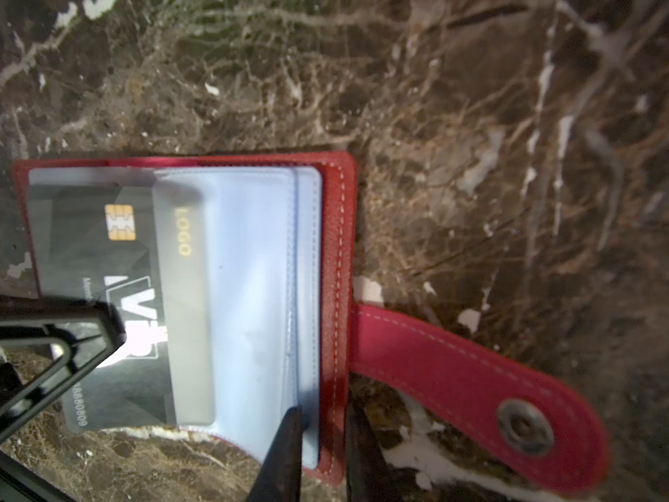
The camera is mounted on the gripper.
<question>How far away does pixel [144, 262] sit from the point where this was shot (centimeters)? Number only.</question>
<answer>9.6</answer>
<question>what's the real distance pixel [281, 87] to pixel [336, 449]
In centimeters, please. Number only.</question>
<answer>11.1</answer>
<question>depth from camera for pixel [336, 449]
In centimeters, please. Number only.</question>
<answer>9.3</answer>
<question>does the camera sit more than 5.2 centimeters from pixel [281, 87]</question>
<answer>Yes.</answer>
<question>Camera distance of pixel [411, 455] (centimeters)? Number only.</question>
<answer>9.0</answer>
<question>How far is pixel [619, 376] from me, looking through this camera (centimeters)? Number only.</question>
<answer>7.1</answer>
